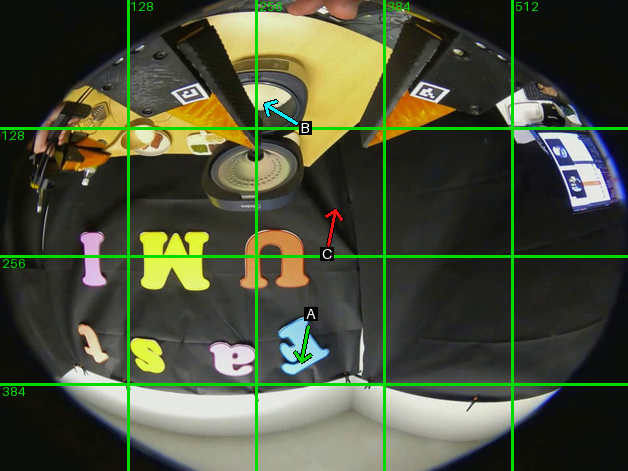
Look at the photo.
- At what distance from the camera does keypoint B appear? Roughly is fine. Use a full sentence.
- Measured from the camera, keypoint B is 17 inches away.
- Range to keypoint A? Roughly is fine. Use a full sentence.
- From the lens, keypoint A is about 34 inches away.
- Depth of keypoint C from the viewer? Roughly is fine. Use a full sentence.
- The distance between the lens and keypoint C is 42 inches.
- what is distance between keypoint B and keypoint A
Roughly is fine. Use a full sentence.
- In the real scene, keypoint B and keypoint A are separated by 47 inches, point to point.
